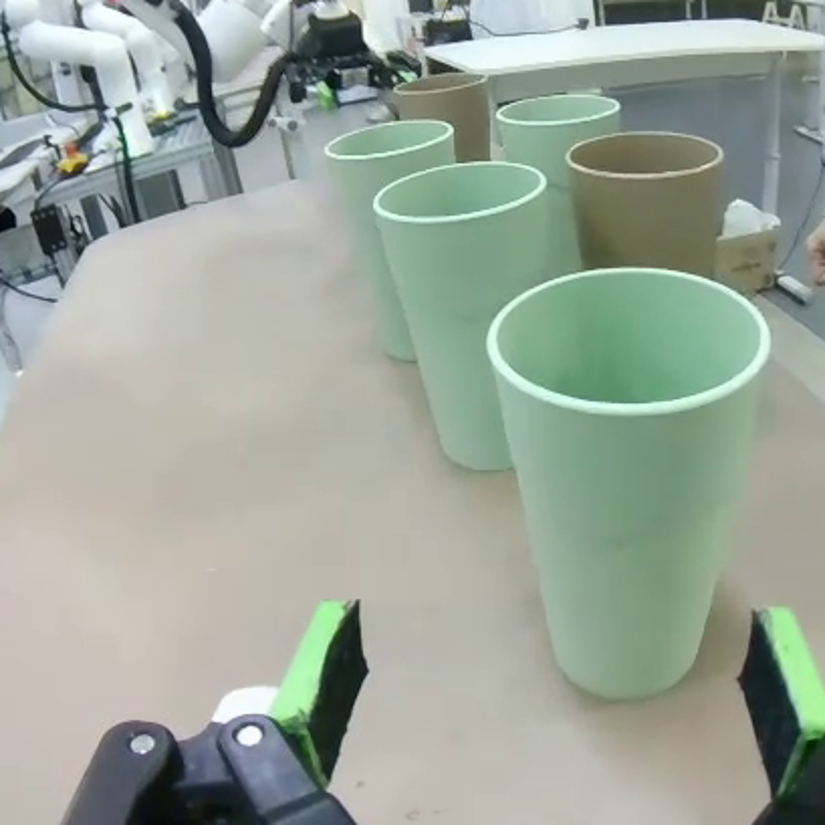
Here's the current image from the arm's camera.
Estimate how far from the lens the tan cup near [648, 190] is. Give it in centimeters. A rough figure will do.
35 cm
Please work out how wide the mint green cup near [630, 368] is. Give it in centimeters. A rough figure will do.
7 cm
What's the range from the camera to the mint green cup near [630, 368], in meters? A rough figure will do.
0.27 m
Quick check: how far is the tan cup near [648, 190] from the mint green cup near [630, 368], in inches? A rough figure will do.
5 in
